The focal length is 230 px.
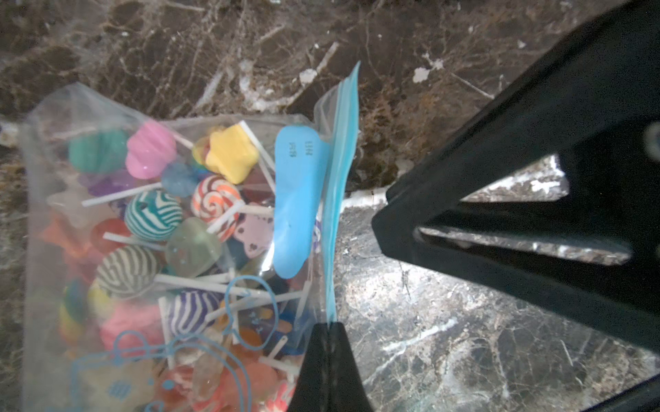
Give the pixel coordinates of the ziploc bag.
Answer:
[46,142]

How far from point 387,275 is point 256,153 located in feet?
0.30

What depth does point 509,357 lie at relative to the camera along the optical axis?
142 mm

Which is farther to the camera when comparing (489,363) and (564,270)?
(489,363)

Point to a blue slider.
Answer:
[296, 200]

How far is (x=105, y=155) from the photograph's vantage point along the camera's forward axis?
93mm

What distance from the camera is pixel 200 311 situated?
0.296ft

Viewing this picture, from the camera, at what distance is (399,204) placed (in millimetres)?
74

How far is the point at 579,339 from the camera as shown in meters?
0.15

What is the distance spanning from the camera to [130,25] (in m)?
0.11

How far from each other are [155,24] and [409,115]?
0.13 meters

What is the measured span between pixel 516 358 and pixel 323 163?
0.17 m

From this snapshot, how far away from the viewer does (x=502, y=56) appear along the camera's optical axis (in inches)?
5.34

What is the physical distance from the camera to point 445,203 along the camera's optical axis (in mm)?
66

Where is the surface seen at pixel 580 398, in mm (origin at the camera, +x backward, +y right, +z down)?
(-149, 165, 117)

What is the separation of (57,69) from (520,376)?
0.29 meters

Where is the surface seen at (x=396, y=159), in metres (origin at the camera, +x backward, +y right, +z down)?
(-0.129, 0.039, -0.024)

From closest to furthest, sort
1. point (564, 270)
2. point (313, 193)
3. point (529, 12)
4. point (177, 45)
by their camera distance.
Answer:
point (564, 270)
point (313, 193)
point (177, 45)
point (529, 12)

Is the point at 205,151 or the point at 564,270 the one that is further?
the point at 205,151
